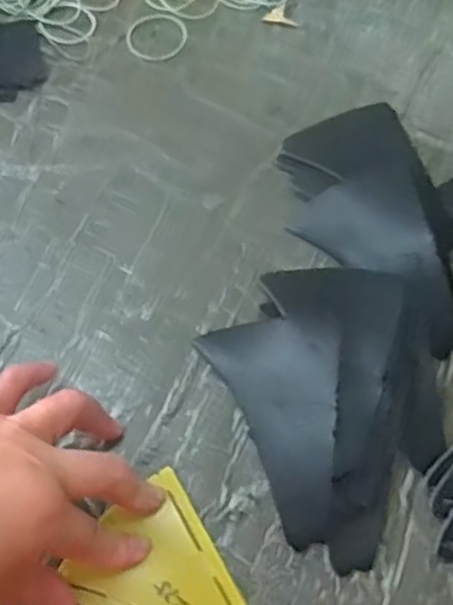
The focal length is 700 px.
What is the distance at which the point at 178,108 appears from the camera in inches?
19.18

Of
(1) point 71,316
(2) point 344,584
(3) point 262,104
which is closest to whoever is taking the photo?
(2) point 344,584

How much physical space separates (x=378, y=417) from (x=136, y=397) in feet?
0.44

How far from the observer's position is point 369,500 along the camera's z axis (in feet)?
1.29

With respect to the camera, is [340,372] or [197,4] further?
[197,4]

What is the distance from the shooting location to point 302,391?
41.0 centimetres

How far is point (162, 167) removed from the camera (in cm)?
46.7

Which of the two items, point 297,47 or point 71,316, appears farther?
point 297,47

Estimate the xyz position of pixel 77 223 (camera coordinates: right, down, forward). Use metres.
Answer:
(-0.096, -0.051, 0.443)

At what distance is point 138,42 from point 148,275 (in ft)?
0.62

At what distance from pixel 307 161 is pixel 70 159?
6.25 inches

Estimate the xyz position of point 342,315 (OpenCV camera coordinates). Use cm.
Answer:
(6.6, 0.6, 42.3)

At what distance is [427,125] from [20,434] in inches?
13.70

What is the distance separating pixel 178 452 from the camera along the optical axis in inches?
15.67

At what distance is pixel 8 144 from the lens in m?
0.46

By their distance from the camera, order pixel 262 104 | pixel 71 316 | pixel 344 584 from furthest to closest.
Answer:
pixel 262 104, pixel 71 316, pixel 344 584

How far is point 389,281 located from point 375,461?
0.346ft

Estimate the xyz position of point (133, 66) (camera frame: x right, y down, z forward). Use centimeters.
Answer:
(-6.8, -17.2, 49.8)

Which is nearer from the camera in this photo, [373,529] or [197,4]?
[373,529]

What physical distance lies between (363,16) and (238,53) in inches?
4.12

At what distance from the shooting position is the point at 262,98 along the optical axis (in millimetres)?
498

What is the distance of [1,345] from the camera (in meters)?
0.41

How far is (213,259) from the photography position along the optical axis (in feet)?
1.47
